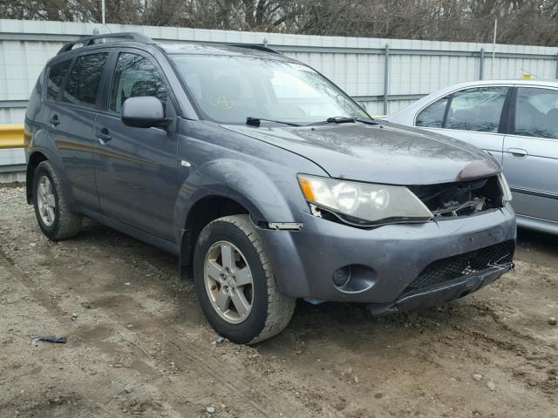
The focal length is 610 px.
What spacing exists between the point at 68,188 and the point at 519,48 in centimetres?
1315

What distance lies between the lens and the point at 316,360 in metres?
3.46

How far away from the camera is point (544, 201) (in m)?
5.31

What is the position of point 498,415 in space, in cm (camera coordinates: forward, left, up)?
(290, -105, -99)

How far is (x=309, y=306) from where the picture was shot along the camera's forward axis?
424cm

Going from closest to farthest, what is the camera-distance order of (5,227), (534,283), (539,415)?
(539,415) < (534,283) < (5,227)

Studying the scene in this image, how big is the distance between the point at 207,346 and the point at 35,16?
37.1 feet

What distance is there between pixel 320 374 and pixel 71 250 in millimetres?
3169

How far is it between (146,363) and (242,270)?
2.47ft

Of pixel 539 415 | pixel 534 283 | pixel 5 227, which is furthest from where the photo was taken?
pixel 5 227

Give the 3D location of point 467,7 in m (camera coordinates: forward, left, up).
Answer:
(20.41, -6.37, 6.81)

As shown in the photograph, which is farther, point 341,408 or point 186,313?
point 186,313

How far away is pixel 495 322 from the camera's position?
157 inches

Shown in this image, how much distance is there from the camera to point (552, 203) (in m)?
5.26

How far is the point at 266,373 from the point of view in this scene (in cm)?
329

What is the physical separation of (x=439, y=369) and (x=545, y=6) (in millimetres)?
23324

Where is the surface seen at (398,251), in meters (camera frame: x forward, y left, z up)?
(3.06, -0.61, -0.21)

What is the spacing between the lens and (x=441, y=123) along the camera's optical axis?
20.6 ft

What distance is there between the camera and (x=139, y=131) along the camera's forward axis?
14.0ft

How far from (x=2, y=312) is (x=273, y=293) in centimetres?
206

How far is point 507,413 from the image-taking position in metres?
2.93

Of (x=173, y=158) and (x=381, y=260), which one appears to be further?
(x=173, y=158)

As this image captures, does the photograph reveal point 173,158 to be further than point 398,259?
Yes
